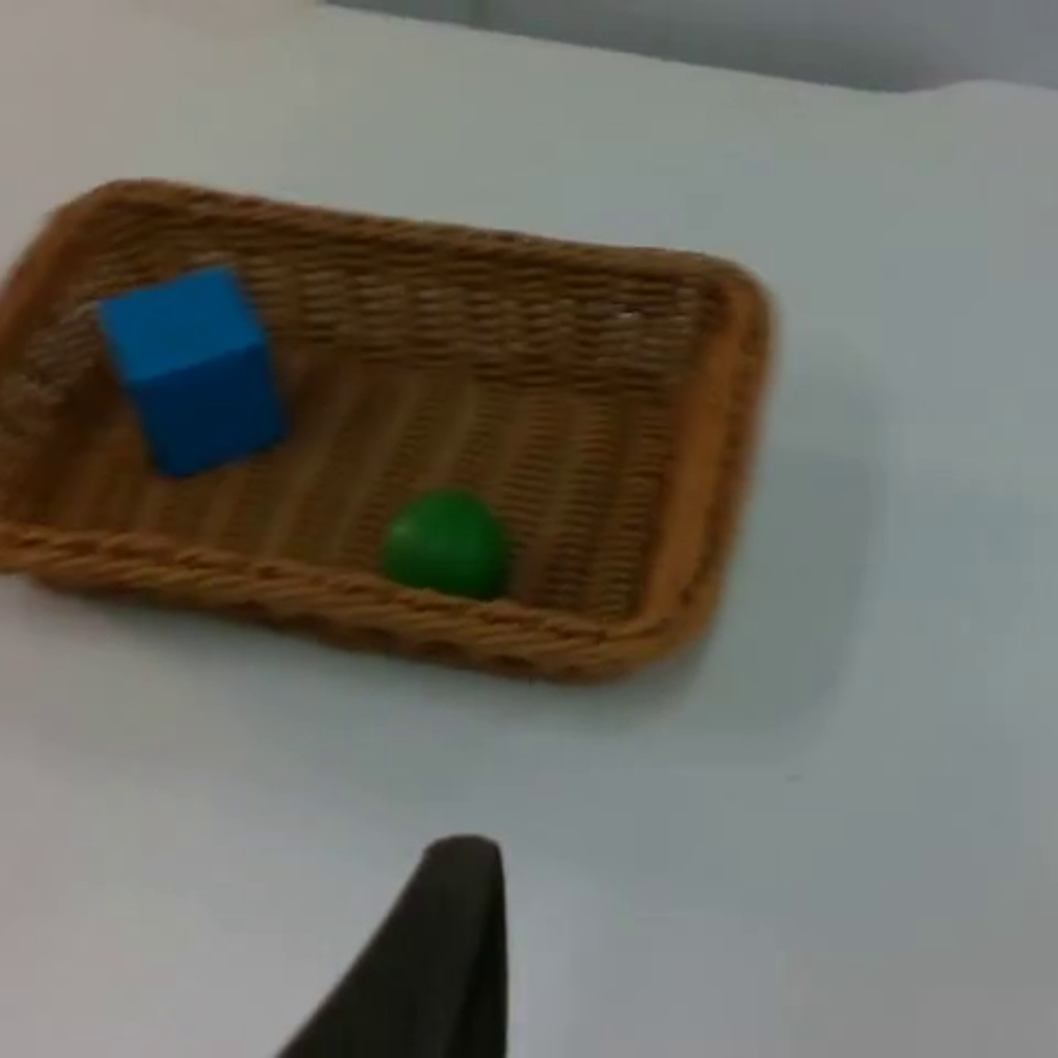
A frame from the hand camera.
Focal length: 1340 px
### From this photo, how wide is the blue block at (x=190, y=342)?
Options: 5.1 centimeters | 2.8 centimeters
5.1 centimeters

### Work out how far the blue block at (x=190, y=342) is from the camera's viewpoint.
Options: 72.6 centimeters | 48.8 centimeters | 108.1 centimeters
48.8 centimeters

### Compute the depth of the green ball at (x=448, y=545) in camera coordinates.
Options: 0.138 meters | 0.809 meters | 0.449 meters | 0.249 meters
0.449 meters

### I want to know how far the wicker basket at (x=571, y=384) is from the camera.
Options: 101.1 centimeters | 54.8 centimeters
54.8 centimeters

